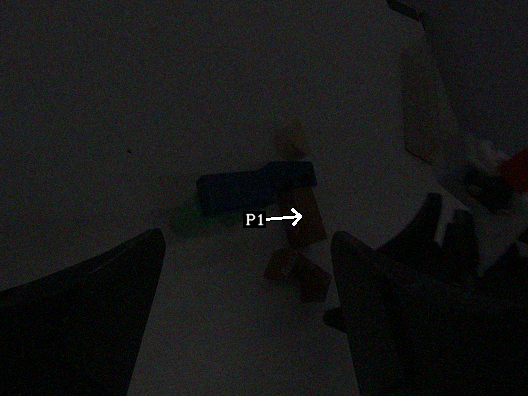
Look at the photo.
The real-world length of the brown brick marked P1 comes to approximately 0.059 meters.
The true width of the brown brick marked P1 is 0.041 meters.
